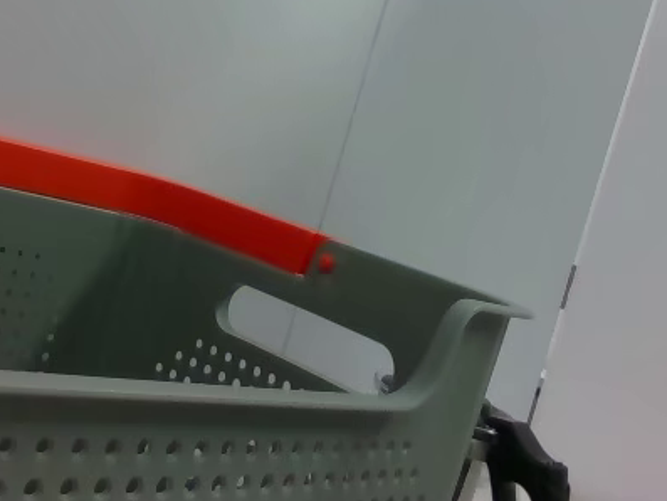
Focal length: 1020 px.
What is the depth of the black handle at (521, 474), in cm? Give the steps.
Actual span: about 4.1 cm
Opposite edges: (490, 476), (567, 473)
Span in pixels = sqrt((567 - 490)^2 + (476 - 473)^2) = 77 px
Distance = focal length * actual span / span in pixels = 1020 * 4.1 / 77 = 54.3 cm
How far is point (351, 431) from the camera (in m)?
0.33
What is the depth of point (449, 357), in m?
0.34
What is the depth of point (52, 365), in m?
0.54
